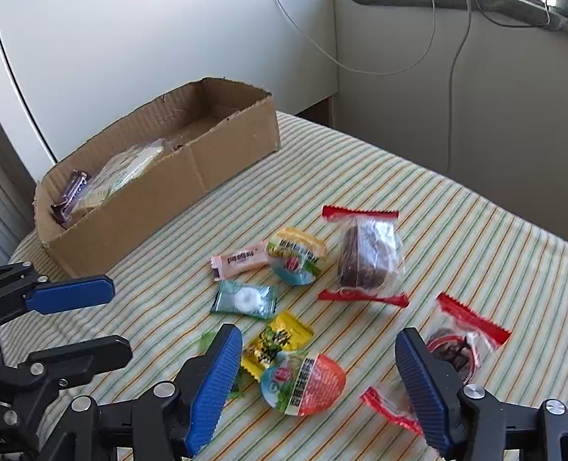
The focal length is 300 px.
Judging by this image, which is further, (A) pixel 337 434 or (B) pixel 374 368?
(B) pixel 374 368

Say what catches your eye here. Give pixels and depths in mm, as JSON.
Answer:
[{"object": "striped cloth", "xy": [534, 288], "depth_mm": 159}, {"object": "round orange-and-blue packet", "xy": [305, 386], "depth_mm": 139}, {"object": "cardboard box", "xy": [159, 206], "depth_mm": 242}]

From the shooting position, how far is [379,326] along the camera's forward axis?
17.1 cm

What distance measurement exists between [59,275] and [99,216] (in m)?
0.12

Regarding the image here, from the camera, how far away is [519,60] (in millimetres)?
321

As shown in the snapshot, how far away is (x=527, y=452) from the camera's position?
0.143 feet

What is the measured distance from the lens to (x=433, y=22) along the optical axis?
400 mm

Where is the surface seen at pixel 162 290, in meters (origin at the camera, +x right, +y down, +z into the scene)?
(-0.093, 0.044, 0.213)

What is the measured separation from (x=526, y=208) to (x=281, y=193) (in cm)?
52.7

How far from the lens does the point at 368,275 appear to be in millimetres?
164

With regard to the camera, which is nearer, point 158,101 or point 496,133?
point 158,101

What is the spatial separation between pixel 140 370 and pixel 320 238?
162 mm

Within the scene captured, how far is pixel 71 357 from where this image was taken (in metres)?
0.10

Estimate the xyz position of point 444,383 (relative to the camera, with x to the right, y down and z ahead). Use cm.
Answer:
(4.7, 4.5, 7.1)

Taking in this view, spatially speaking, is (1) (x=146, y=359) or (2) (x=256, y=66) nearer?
(1) (x=146, y=359)

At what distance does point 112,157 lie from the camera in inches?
12.25

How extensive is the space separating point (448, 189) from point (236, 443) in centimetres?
25.5

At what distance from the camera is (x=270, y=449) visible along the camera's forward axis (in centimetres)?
13.1
